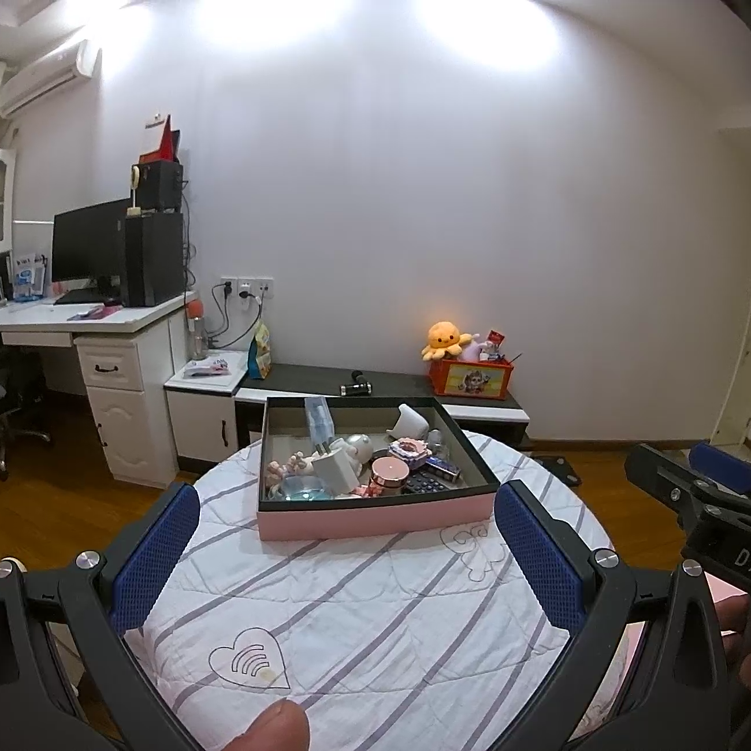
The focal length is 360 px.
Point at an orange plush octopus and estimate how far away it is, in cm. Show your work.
Pixel: (443, 340)
Endpoints: (427, 335), (458, 354)
Apparent size = √((458 - 427)² + (354 - 335)²) = 36 px
Real size ≈ 15.1 cm
Depth = focal length · real size / apparent size = 360 · 15.1 / 36 = 151.0 cm
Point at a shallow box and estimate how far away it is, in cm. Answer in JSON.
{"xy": [469, 501], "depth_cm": 37.7}
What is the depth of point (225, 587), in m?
0.288
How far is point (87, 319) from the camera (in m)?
1.052
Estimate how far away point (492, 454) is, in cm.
52.7
